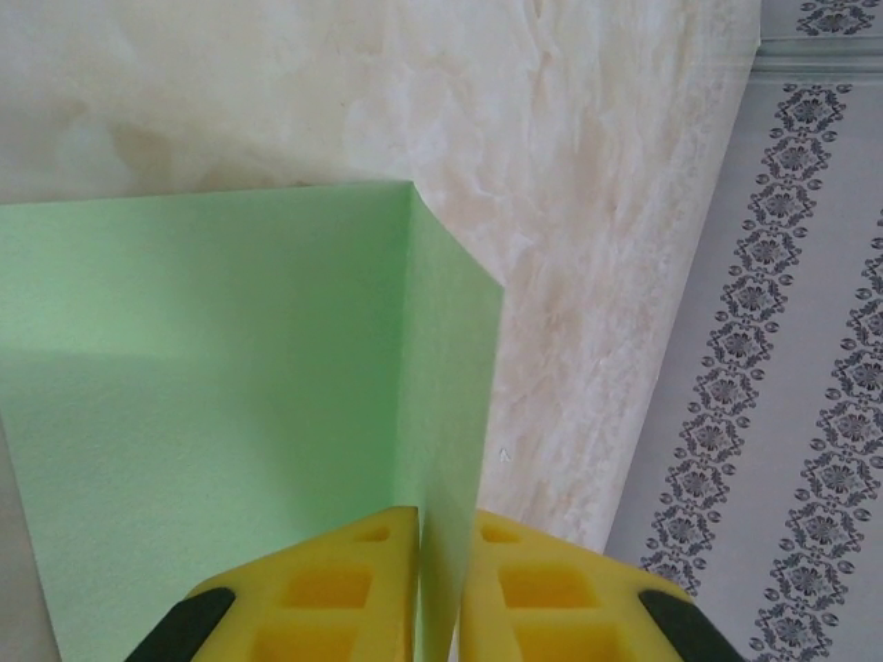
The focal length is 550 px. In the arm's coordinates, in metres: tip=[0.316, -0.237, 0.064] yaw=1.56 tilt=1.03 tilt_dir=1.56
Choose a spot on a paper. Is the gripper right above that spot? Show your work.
Paper: at (222, 400)
Where the gripper would land: (245, 443)
Offset right in the picture ≈ -0.003 m
Offset up in the picture ≈ 0.012 m
Picture right, in the arm's axes = (cos(yaw), sin(yaw)) = (cos(1.56), sin(1.56)) = (0.011, 1.000)
Picture up, in the arm's axes = (-sin(yaw), cos(yaw)) = (-1.000, 0.011)
Move = offset right * picture right + offset up * picture up = -0.003 * (0.011, 1.000) + 0.012 * (-1.000, 0.011) = (-0.012, -0.003) m
Target = tip + move = (0.316, -0.237) + (-0.012, -0.003) = (0.304, -0.240) m
Distance to move = sqrt((-0.012)^2 + (-0.003)^2) = 0.012 m
Lined up (within 0.02 m)? 0.012 < 0.02, so yes
